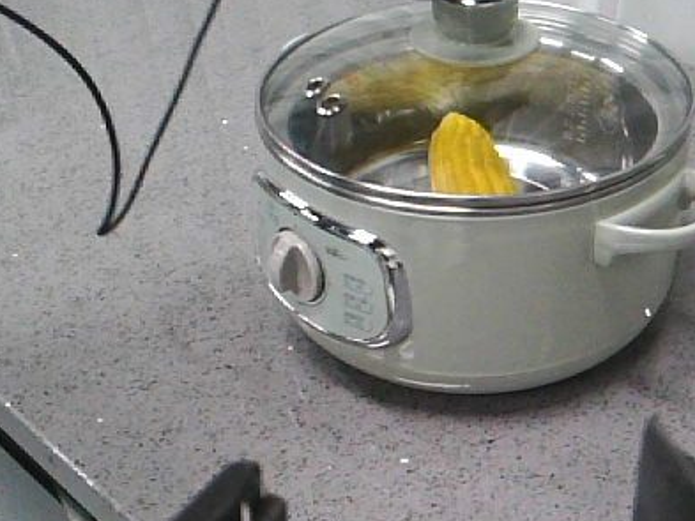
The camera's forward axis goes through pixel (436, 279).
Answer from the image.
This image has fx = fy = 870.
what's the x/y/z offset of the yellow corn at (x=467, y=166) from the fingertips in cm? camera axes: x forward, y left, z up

(38.3, -1.5, 9.7)

